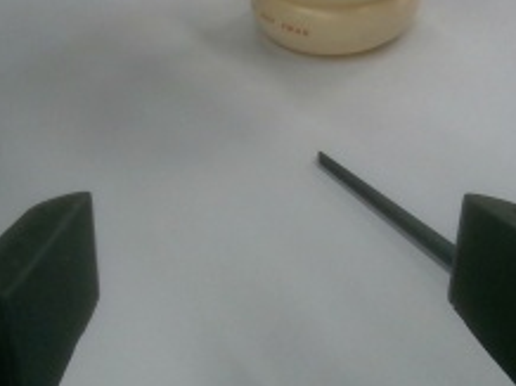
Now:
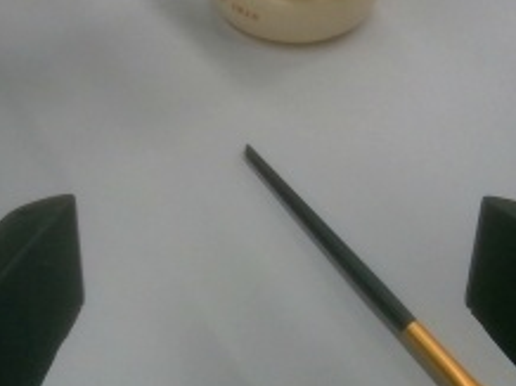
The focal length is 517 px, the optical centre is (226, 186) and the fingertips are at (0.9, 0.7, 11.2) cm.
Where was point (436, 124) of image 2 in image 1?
[501, 115]
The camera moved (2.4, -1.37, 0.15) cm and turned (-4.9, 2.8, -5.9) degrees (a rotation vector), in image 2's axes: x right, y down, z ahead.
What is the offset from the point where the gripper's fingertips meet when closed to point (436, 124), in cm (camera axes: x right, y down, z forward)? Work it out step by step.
Match in image 1: (501, 115)
Lens distortion: small
Without the rotation = (501, 115) rotated by (4.9, -2.8, 5.9) degrees = (481, 99)
Disparity in x = 481 - 436 = 45 px
Pixels from centre = 481 - 226 = 255 px
Depth = (focal length * move right - pixels from centre * move ahead) / disparity = (517 * 2.4 - 255 * 0.15) / 45 = (1240.8 - 38.25) / 45 = 1202.55 / 45 = 26.7 cm
Right of the camera = (x - centre x) * depth / focal length = (436 - 226) * 26.7 / 517 = 10.8 cm
Down from the camera = (y - centre y) * depth / focal length = (124 - 186) * 26.7 / 517 = -3.2 cm
From the fingertips = (right, down, depth) - fingertips = (10.8, -3.2, 26.7) - (0.9, 0.7, 11.2) = (9.9, -3.9, 15.5) cm
Between the fingers? no
